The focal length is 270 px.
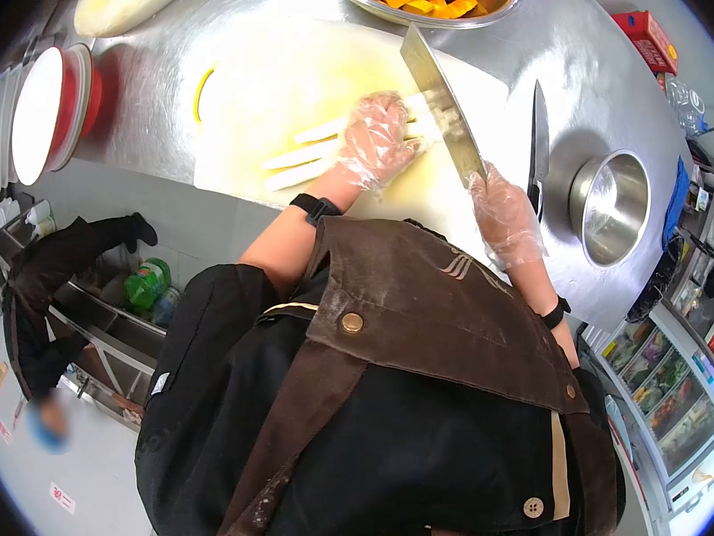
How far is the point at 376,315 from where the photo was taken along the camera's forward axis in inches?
6.56

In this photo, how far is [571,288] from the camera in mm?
569

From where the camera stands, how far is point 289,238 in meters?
0.29

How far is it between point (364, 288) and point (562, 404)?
0.17 meters

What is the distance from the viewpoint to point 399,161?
1.131 ft

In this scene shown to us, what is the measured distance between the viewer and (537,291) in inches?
10.09

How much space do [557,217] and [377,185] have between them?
1.385ft

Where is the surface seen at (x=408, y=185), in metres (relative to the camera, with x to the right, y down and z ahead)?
(0.084, -0.137, 0.431)

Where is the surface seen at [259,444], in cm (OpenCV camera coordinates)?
(-5.0, 8.8, 11.1)

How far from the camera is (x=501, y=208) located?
0.26m

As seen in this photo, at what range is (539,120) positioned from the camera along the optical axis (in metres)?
0.36

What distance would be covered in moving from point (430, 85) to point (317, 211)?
0.25 m

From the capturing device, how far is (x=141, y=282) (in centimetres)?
120.7

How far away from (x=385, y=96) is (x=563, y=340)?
0.38 metres

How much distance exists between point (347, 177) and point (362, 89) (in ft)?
0.51

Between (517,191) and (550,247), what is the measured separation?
1.199ft

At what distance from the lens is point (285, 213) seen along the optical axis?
0.32 metres

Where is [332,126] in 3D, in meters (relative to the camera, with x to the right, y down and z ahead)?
(-0.038, -0.207, 0.364)
